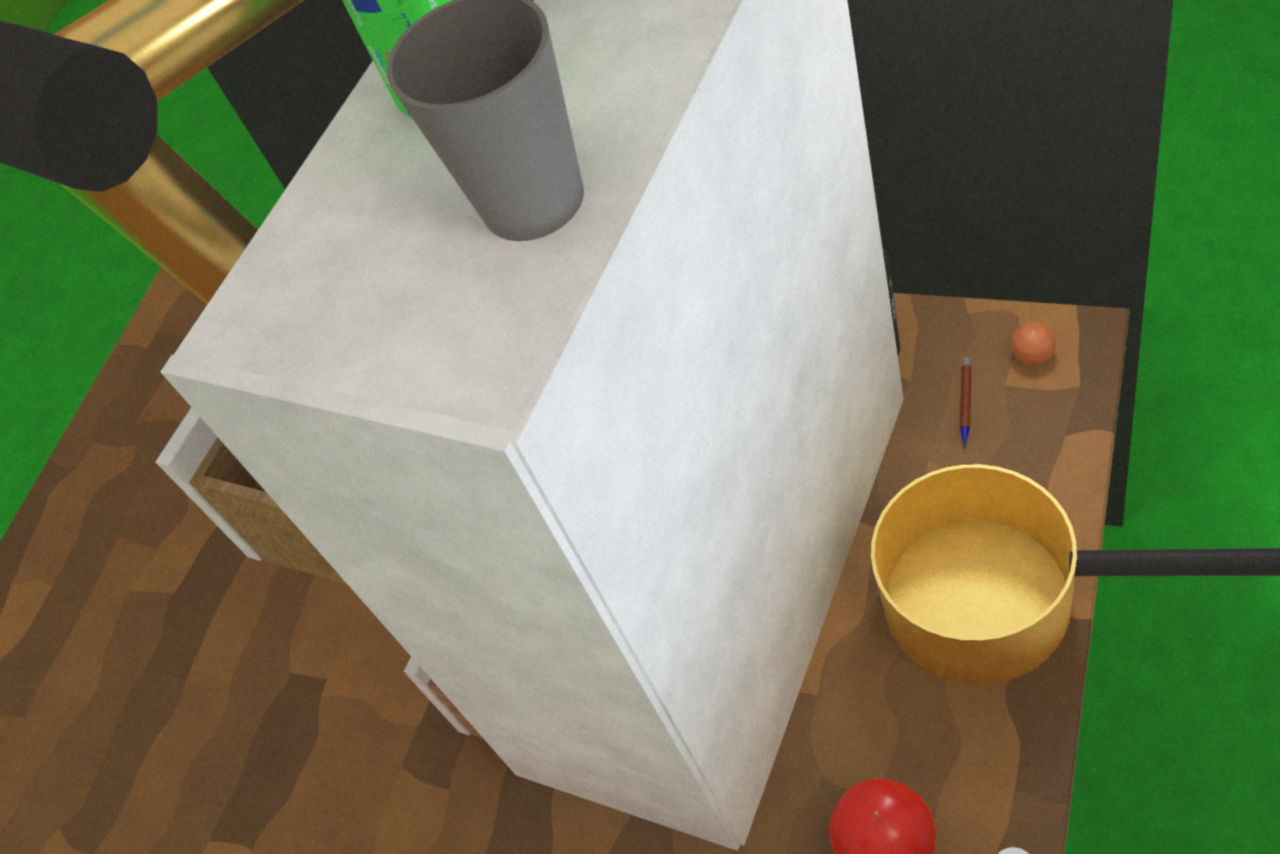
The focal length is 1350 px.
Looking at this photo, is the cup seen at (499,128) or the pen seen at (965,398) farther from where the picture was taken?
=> The pen
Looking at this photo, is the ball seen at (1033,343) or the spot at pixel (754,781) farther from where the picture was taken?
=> The ball seen at (1033,343)
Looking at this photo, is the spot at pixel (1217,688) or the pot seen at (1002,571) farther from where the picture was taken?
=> The spot at pixel (1217,688)
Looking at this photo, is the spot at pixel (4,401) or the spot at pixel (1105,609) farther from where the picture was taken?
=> The spot at pixel (4,401)
